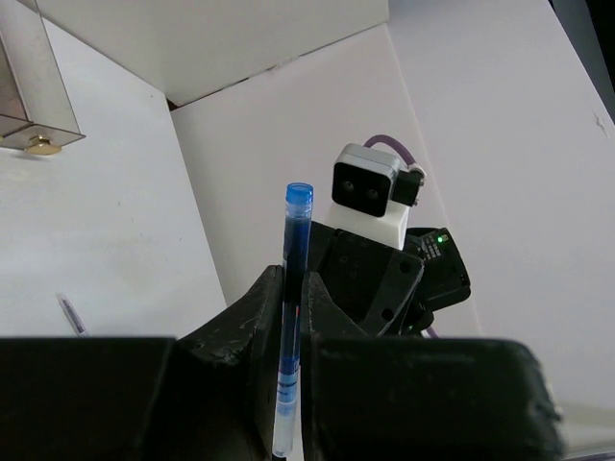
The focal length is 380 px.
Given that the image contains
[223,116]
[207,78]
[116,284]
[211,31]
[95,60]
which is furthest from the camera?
[223,116]

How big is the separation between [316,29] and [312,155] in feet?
0.890

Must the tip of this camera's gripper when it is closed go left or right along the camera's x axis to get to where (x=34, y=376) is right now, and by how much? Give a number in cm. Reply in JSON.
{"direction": "left", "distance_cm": 1.8}

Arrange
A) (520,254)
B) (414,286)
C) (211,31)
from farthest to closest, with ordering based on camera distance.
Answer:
1. (520,254)
2. (211,31)
3. (414,286)

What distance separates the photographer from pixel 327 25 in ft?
2.642

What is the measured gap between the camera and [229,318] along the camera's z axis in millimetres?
92

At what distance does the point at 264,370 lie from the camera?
0.253ft

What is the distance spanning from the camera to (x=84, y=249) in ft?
1.686

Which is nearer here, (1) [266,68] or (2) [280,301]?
(2) [280,301]

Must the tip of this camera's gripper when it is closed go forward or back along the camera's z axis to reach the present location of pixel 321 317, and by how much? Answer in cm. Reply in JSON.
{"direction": "back", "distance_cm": 5.7}

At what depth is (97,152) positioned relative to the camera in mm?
606

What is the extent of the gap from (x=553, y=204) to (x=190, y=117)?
2.842ft

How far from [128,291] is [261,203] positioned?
1.401 feet

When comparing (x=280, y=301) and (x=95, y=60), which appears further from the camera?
(x=95, y=60)

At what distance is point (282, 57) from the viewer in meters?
0.880

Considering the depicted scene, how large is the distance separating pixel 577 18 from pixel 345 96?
2012 mm

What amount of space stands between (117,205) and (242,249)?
1.221ft

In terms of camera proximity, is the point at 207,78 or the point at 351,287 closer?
the point at 351,287

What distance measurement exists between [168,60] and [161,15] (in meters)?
0.135

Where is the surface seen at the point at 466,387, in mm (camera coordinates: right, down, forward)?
(13, 13, 32)

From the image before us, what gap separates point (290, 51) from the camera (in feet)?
2.842

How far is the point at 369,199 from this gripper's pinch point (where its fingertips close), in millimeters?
125

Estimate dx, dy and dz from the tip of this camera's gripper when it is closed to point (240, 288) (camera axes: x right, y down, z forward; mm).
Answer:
(-161, 120, 798)

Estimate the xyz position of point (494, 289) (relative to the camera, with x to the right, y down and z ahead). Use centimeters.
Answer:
(40.5, 12.0, 81.4)

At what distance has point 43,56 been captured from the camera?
0.536 m

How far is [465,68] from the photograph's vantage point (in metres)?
0.818

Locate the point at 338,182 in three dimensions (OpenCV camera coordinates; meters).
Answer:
(0.021, -0.035, 0.261)
